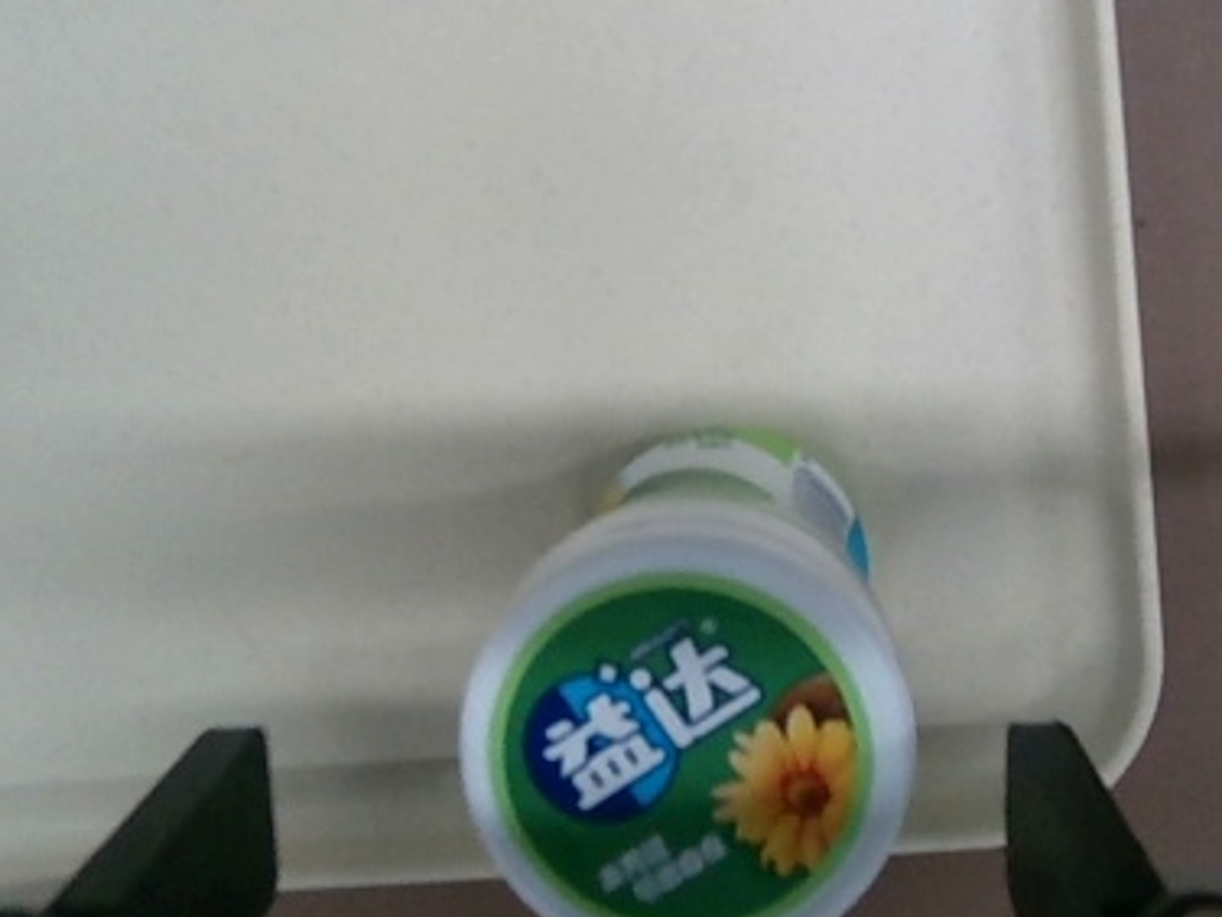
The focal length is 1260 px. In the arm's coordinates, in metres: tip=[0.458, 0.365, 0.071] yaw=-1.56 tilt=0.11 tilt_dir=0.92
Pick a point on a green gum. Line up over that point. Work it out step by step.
Green gum: pixel (687, 775)
Going straight down, the gripper lands at: (650, 737)
Offset right in the picture ≈ 0.006 m
Offset up in the picture ≈ -0.002 m
Picture right, in the arm's axes = (cos(yaw), sin(yaw)) = (cos(-1.56), sin(-1.56)) = (0.011, -1.000)
Picture up, in the arm's axes = (-sin(yaw), cos(yaw)) = (1.000, 0.011)
Move = offset right · picture right + offset up · picture up = 0.006 · (0.011, -1.000) + (-0.002) · (1.000, 0.011) = (-0.002, -0.006) m
Target = tip + move = (0.458, 0.365) + (-0.002, -0.006) = (0.456, 0.359) m
Distance to move = √((-0.002)² + (-0.006)²) = 0.006 m
Already lined up (within 0.02 m)? 0.006 < 0.02, so yes
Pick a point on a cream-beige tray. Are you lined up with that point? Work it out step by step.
Cream-beige tray: pixel (326, 17)
Going straight down, the gripper lands at: (650, 737)
Offset right in the picture ≈ -0.067 m
Offset up in the picture ≈ 0.103 m
Picture right, in the arm's axes = (cos(yaw), sin(yaw)) = (cos(-1.56), sin(-1.56)) = (0.011, -1.000)
Picture up, in the arm's axes = (-sin(yaw), cos(yaw)) = (1.000, 0.011)
Move = offset right · picture right + offset up · picture up = -0.067 · (0.011, -1.000) + 0.103 · (1.000, 0.011) = (0.102, 0.068) m
Target = tip + move = (0.458, 0.365) + (0.102, 0.068) = (0.560, 0.433) m
Distance to move = √(0.102² + 0.068²) = 0.123 m
Lined up (within 0.02 m)? 0.123 ≥ 0.02, so no
